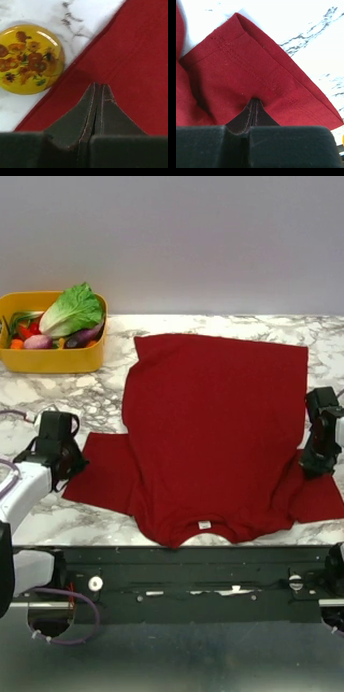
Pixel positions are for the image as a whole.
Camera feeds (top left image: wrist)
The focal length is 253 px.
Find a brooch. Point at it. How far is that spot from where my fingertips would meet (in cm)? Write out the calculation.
Where the fingertips would meet: pixel (99, 90), depth ~ 14.9 cm
Brooch: pixel (25, 58), depth ~ 14.4 cm
Ahead = object depth - fingertip depth = 14.4 - 14.9 = -0.5 cm
Right of the fingertips ~ -4.2 cm
Down from the fingertips ~ -1.8 cm
Straight-line distance = sqrt(ahead**2 + right**2 + down**2) = sqrt((-0.5)**2 + (-4.2)**2 + (-1.8)**2) = 4.6 cm
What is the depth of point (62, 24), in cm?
14.9
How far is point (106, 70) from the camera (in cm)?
16.1
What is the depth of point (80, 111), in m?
0.10
